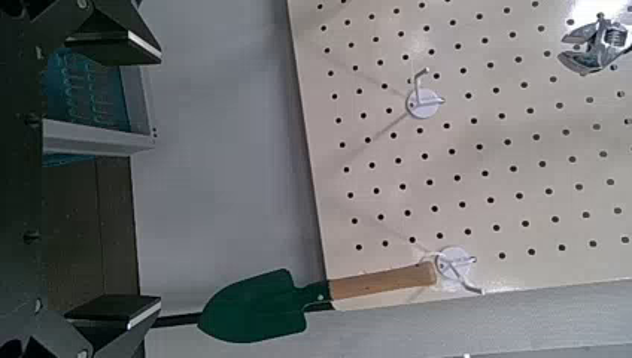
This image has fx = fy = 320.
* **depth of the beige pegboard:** 35.3 centimetres
